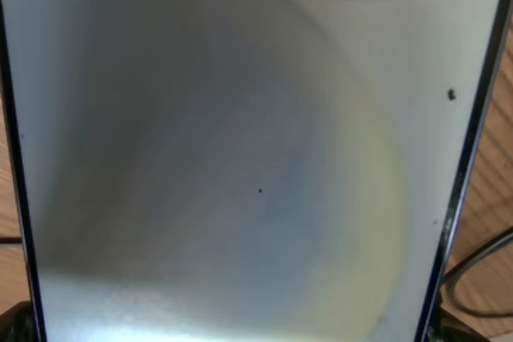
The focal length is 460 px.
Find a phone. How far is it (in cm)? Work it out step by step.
Pixel: (246, 54)
Edges: (13, 165), (471, 165)
Apparent span = 471 − 13 = 458 px
Real span ≈ 7.5 cm
Depth = focal length × real span / apparent span = 460 × 7.5 / 458 = 7.5 cm
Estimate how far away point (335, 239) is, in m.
0.080
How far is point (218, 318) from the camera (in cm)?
8.7
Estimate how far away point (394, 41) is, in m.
0.067
